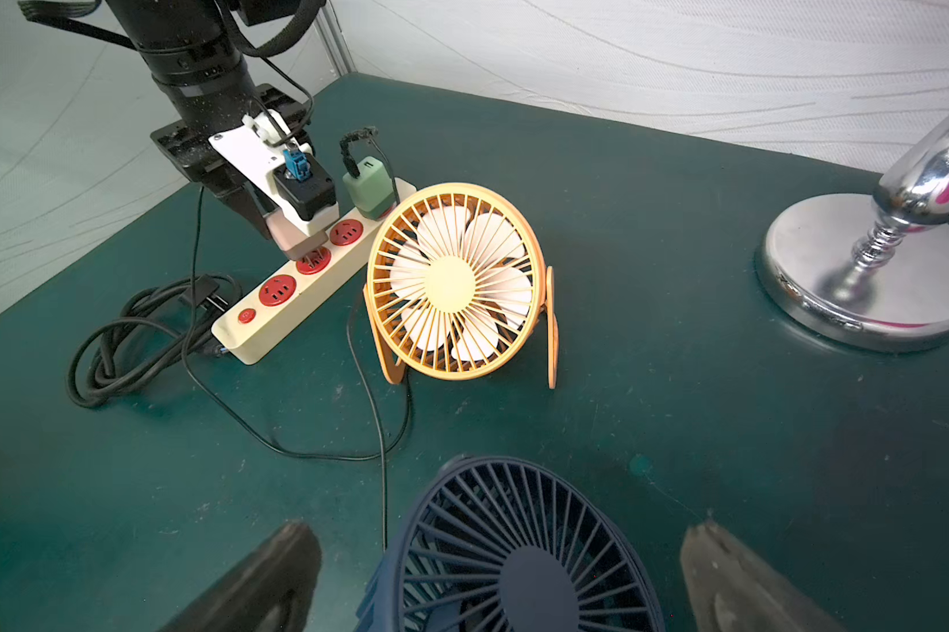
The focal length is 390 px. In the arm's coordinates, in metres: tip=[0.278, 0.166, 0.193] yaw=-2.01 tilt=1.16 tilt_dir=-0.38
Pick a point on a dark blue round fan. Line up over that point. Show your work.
Dark blue round fan: at (525, 588)
Going straight down, the gripper lands at: (519, 597)
Offset right in the picture: about 0.003 m
Offset up in the picture: about 0.004 m
Picture right, in the arm's axes = (cos(yaw), sin(yaw)) = (cos(-2.01), sin(-2.01)) = (-0.425, -0.905)
Picture up, in the arm's axes = (-sin(yaw), cos(yaw)) = (0.905, -0.425)
Move = offset right * picture right + offset up * picture up = 0.003 * (-0.425, -0.905) + 0.004 * (0.905, -0.425) = (0.002, -0.004) m
New position = tip + move = (0.278, 0.166) + (0.002, -0.004) = (0.280, 0.162) m
Length of the move = sqrt(0.002^2 + (-0.004)^2) = 0.004 m
Already lined up (within 0.02 m)? 0.004 < 0.02, so yes
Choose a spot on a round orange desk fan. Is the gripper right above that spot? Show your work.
Round orange desk fan: at (454, 282)
Going straight down, the gripper lands at: (519, 597)
Offset right in the picture: about -0.042 m
Offset up in the picture: about 0.187 m
Picture right, in the arm's axes = (cos(yaw), sin(yaw)) = (cos(-2.01), sin(-2.01)) = (-0.425, -0.905)
Picture up, in the arm's axes = (-sin(yaw), cos(yaw)) = (0.905, -0.425)
Move = offset right * picture right + offset up * picture up = -0.042 * (-0.425, -0.905) + 0.187 * (0.905, -0.425) = (0.187, -0.041) m
New position = tip + move = (0.278, 0.166) + (0.187, -0.041) = (0.465, 0.125) m
Length of the move = sqrt(0.187^2 + (-0.041)^2) = 0.191 m
Lined up (within 0.02 m)? 0.191 >= 0.02, so no
